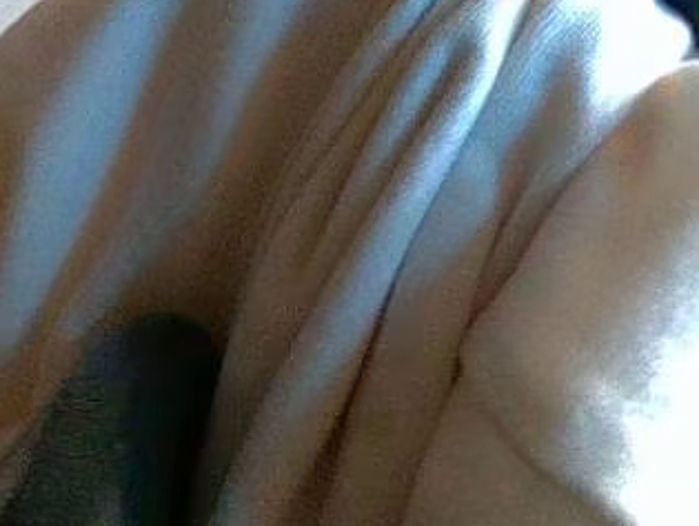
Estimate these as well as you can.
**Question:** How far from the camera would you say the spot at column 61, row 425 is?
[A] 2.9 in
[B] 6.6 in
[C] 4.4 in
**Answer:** A

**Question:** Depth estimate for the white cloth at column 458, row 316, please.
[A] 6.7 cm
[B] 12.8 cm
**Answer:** A

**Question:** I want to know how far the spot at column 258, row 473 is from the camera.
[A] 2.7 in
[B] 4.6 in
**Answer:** A

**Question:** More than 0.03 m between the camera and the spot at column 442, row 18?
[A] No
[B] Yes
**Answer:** B

